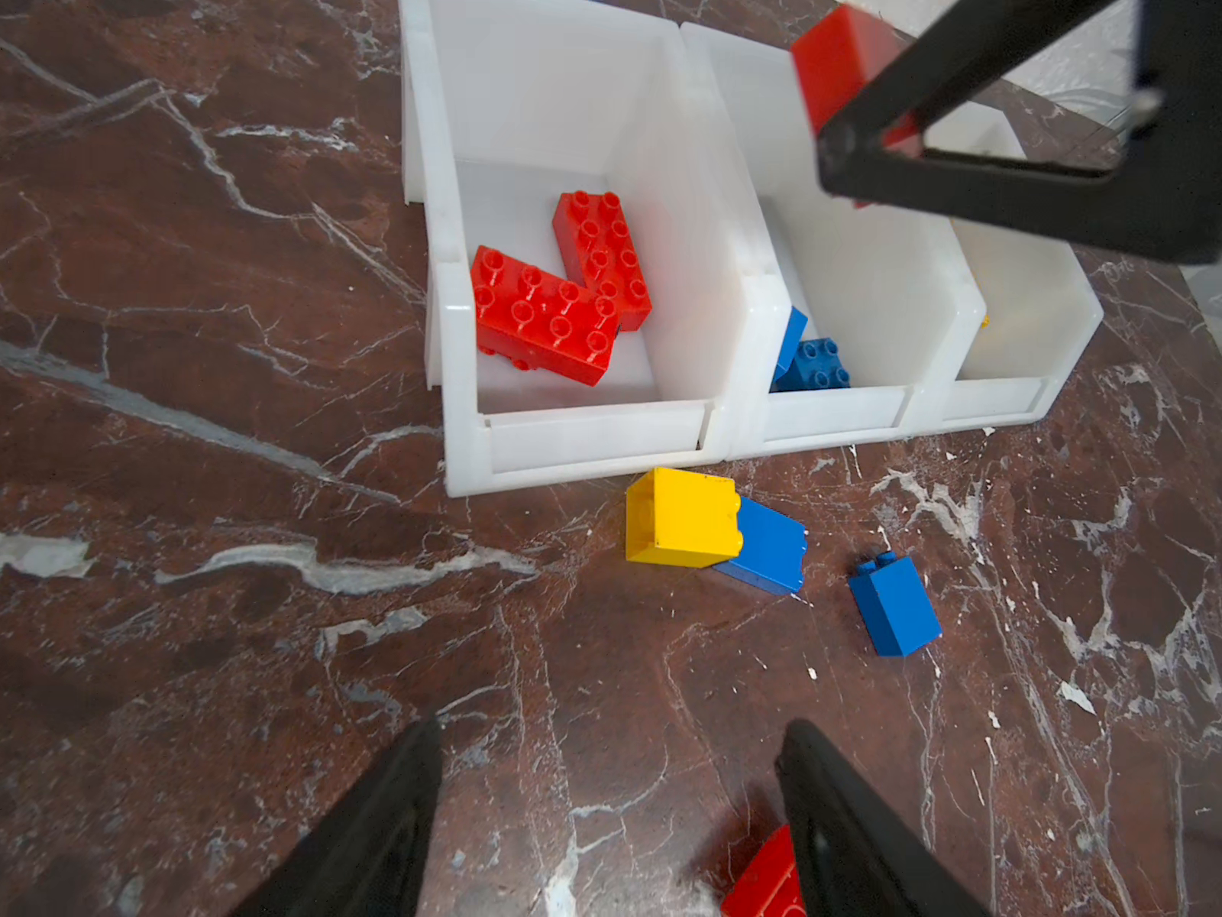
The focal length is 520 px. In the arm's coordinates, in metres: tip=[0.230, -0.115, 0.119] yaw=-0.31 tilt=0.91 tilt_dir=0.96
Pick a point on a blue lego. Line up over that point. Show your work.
Blue lego: at (890, 594)
Spot straight below the gripper: (497, 717)
Offset right in the image ≈ 0.187 m
Offset up in the image ≈ 0.047 m
Image right, in the arm's axes = (cos(yaw), sin(yaw)) = (cos(-0.31), sin(-0.31)) = (0.952, -0.305)
Image up, in the arm's axes = (-sin(yaw), cos(yaw)) = (0.305, 0.952)
Move = offset right × image right + offset up × image up = 0.187 × (0.952, -0.305) + 0.047 × (0.305, 0.952) = (0.192, -0.012) m
Goal = tip + move = (0.230, -0.115) + (0.192, -0.012) = (0.422, -0.127) m
Length of the move = √(0.192² + (-0.012)²) = 0.192 m
Lined up before moving (within 0.02 m)? 0.192 ≥ 0.02, so no
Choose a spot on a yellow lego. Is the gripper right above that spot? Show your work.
Yellow lego: at (681, 504)
Spot straight below the gripper: (497, 717)
Offset right in the image ≈ 0.063 m
Offset up in the image ≈ 0.074 m
Image right, in the arm's axes = (cos(yaw), sin(yaw)) = (cos(-0.31), sin(-0.31)) = (0.952, -0.305)
Image up, in the arm's axes = (-sin(yaw), cos(yaw)) = (0.305, 0.952)
Move = offset right × image right + offset up × image up = 0.063 × (0.952, -0.305) + 0.074 × (0.305, 0.952) = (0.083, 0.051) m
Goal = tip + move = (0.230, -0.115) + (0.083, 0.051) = (0.313, -0.064) m
Length of the move = √(0.083² + 0.051²) = 0.097 m
Lined up (within 0.02 m)? 0.097 ≥ 0.02, so no
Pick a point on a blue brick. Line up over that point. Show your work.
Blue brick: at (813, 374)
Spot straight below the gripper: (497, 717)
Offset right in the image ≈ 0.150 m
Offset up in the image ≈ 0.151 m
Image right, in the arm's axes = (cos(yaw), sin(yaw)) = (cos(-0.31), sin(-0.31)) = (0.952, -0.305)
Image up, in the arm's axes = (-sin(yaw), cos(yaw)) = (0.305, 0.952)
Move = offset right × image right + offset up × image up = 0.150 × (0.952, -0.305) + 0.151 × (0.305, 0.952) = (0.189, 0.098) m
Goal = tip + move = (0.230, -0.115) + (0.189, 0.098) = (0.419, -0.017) m
Length of the move = √(0.189² + 0.098²) = 0.213 m
Lined up before moving (within 0.02 m)? 0.213 ≥ 0.02, so no
